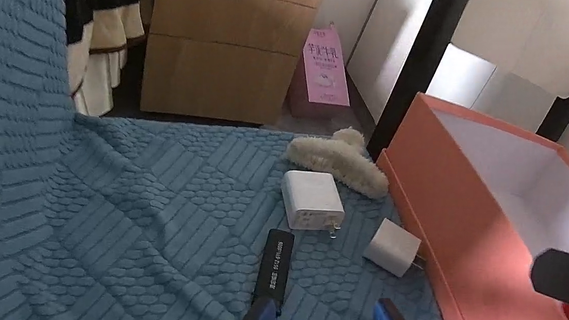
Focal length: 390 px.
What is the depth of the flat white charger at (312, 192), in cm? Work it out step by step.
True size ≈ 6.0 cm
Edges: (311, 229), (314, 171)
Size in pixels = √((314 − 311)² + (229 − 171)²) = 58 px
Distance from the camera = focal length × true size ÷ size in pixels = 390 × 6.0 ÷ 58 = 40.3 cm
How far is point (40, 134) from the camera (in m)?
0.283
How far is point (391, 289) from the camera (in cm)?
35.8
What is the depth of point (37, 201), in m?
0.270
